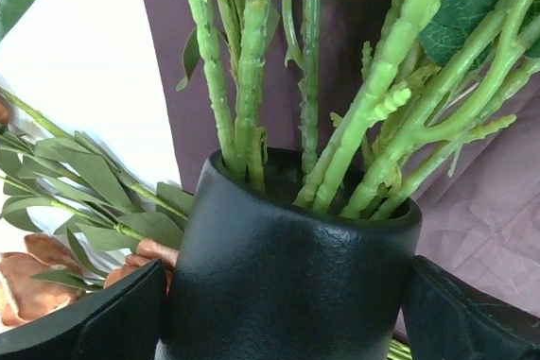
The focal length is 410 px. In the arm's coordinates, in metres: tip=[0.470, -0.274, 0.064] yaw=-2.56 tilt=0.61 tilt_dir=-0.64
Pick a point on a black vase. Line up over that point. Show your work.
Black vase: pixel (292, 275)
Spot straight below the gripper: (289, 266)
Offset right in the image ≈ 0.010 m
Offset up in the image ≈ 0.016 m (measured in the arm's xy plane; from this camera angle, the point appears below the landing spot)
Image right, in the arm's axes = (cos(yaw), sin(yaw)) = (cos(-2.56), sin(-2.56)) = (-0.836, -0.549)
Image up, in the arm's axes = (-sin(yaw), cos(yaw)) = (0.549, -0.836)
Move = offset right × image right + offset up × image up = 0.010 × (-0.836, -0.549) + 0.016 × (0.549, -0.836) = (0.000, -0.019) m
New position = tip + move = (0.470, -0.274) + (0.000, -0.019) = (0.470, -0.293) m
Distance to move = √(0.000² + (-0.019)²) = 0.019 m
Lined up before moving (within 0.02 m)? 0.019 < 0.02, so yes
